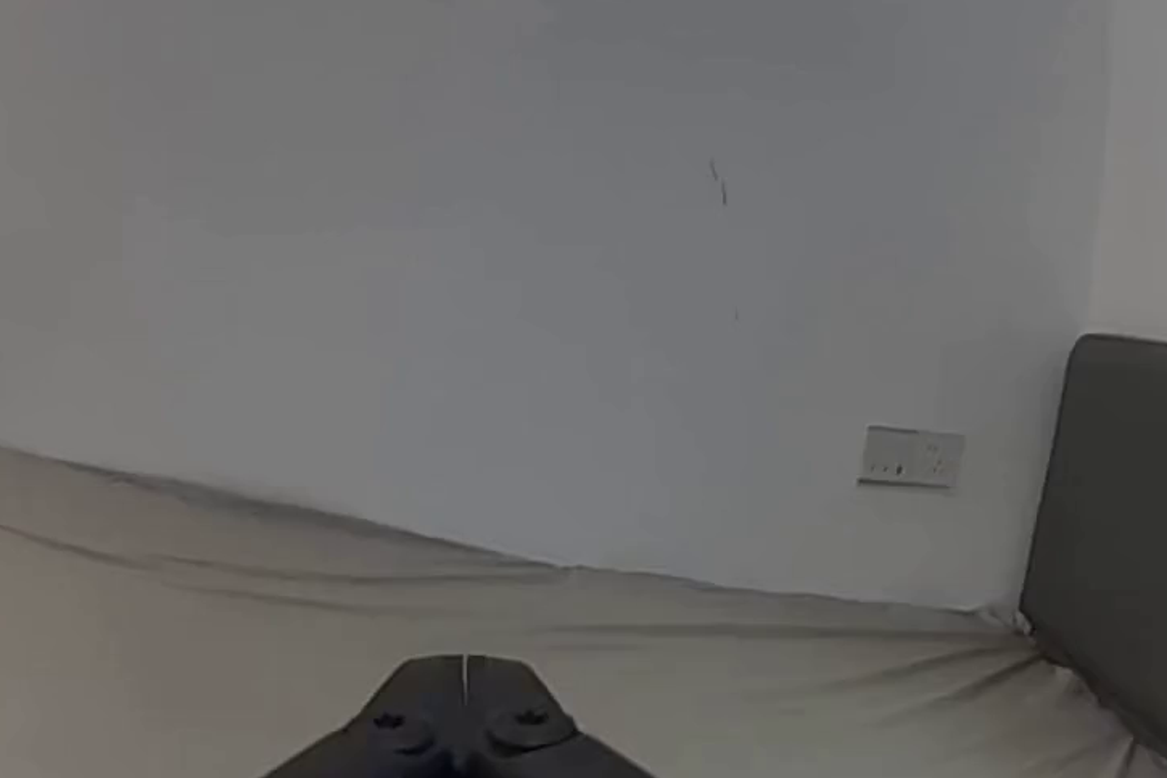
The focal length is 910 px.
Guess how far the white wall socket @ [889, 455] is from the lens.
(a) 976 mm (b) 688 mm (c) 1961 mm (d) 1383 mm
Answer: (d) 1383 mm
